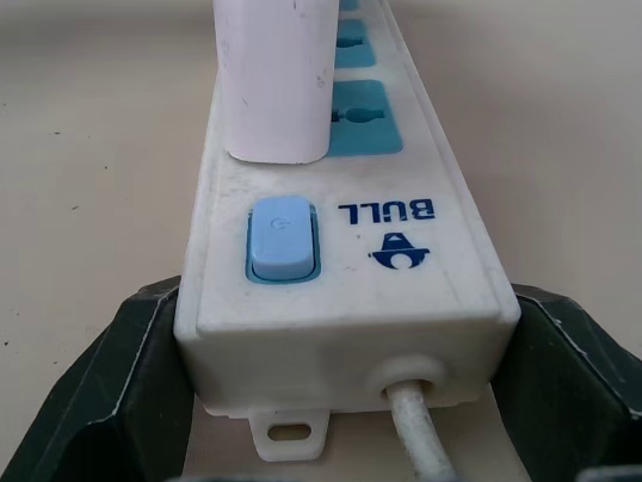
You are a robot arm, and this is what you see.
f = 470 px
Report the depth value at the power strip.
0.074 metres
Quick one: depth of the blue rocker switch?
0.076 metres
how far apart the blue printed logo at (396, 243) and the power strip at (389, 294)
0.011 metres
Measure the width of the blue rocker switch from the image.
0.011 metres
